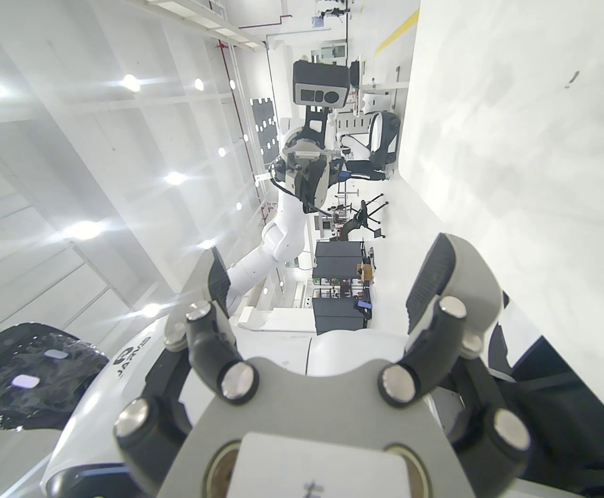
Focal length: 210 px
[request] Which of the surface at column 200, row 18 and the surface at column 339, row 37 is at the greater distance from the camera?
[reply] surface at column 339, row 37
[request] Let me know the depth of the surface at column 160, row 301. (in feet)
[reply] 14.2
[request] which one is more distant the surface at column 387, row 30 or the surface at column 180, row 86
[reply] surface at column 180, row 86
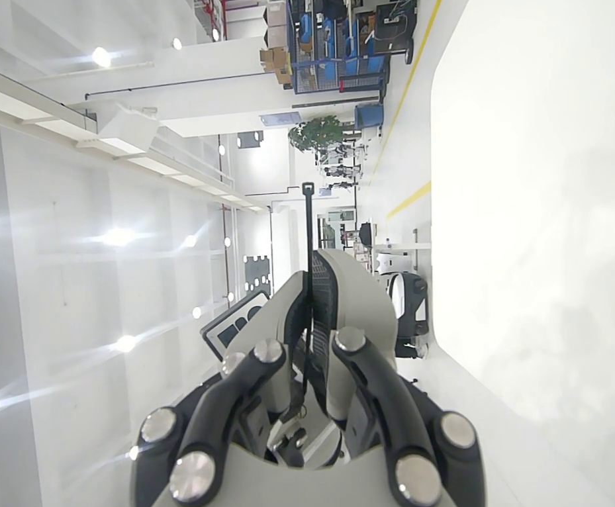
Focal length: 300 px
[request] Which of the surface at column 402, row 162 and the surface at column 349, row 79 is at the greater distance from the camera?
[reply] surface at column 349, row 79
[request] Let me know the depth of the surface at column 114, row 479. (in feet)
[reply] 13.3
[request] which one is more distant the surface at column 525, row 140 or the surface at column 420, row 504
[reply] surface at column 525, row 140
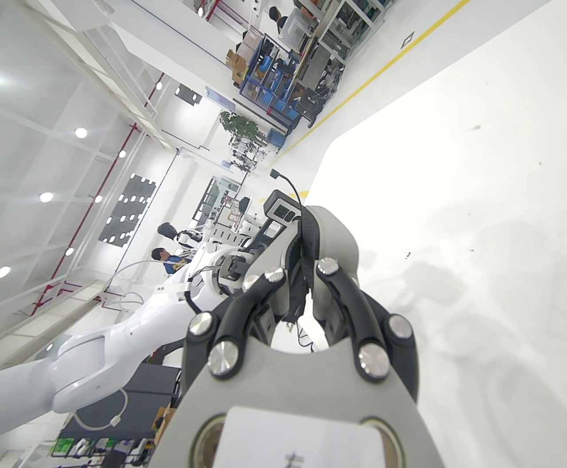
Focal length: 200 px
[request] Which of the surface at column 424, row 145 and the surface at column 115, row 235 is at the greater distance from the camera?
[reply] surface at column 115, row 235
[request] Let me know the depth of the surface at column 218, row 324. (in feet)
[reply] 0.2
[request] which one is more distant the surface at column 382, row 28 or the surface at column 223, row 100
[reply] surface at column 223, row 100
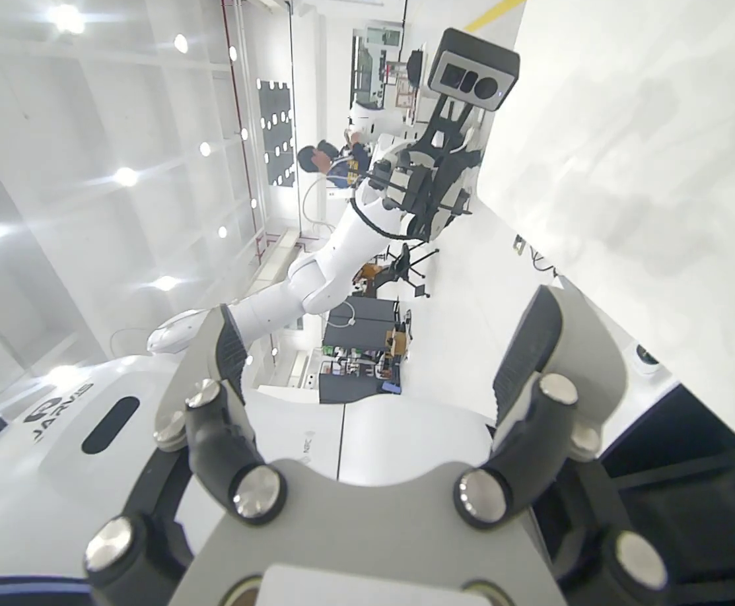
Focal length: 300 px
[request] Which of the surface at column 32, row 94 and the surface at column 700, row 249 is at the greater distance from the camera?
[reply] surface at column 32, row 94
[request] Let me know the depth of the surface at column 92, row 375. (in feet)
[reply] 1.3
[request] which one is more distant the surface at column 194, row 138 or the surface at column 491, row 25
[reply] surface at column 194, row 138
